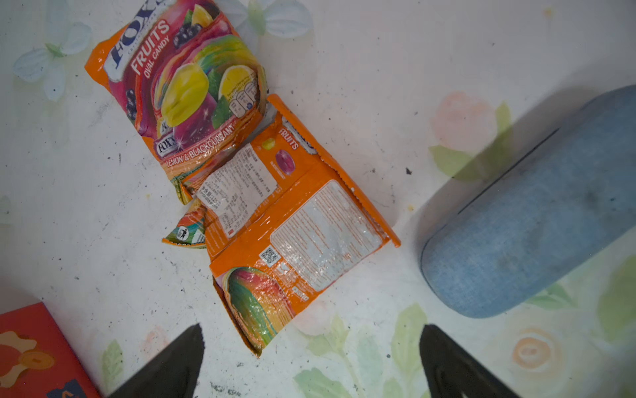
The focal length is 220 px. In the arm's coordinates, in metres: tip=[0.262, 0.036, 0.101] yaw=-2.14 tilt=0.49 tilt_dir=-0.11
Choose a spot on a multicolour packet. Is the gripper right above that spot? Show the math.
Multicolour packet: pixel (180, 71)
Spot straight below the gripper: (331, 281)
Error right in the image ≈ -0.111 m
Error up in the image ≈ 0.146 m
Image right, in the arm's axes = (cos(yaw), sin(yaw)) = (cos(-2.14), sin(-2.14)) = (-0.539, -0.842)
Image up, in the arm's axes = (-sin(yaw), cos(yaw)) = (0.842, -0.539)
Move = error right * image right + error up * image up = -0.111 * (-0.539, -0.842) + 0.146 * (0.842, -0.539) = (0.183, 0.015) m
Target = tip + move = (0.262, 0.036) + (0.183, 0.015) = (0.445, 0.051) m
Length of the move = sqrt(0.183^2 + 0.015^2) = 0.184 m
Lined up (within 0.02 m)? 0.184 >= 0.02, so no
